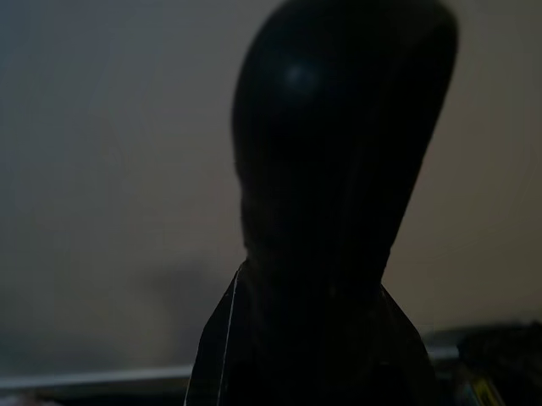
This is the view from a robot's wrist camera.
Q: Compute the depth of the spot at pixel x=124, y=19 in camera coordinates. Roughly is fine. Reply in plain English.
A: 23cm, roughly.
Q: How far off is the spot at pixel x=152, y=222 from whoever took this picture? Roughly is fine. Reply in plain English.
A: Its depth is about 36cm.
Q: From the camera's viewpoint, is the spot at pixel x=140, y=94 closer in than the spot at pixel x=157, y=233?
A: Yep
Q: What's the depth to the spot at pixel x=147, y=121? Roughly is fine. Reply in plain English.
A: 28cm, roughly.
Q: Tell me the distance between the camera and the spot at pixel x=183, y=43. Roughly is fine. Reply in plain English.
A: About 24cm.
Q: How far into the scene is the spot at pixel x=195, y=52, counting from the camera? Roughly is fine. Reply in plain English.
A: Depth: 24cm.
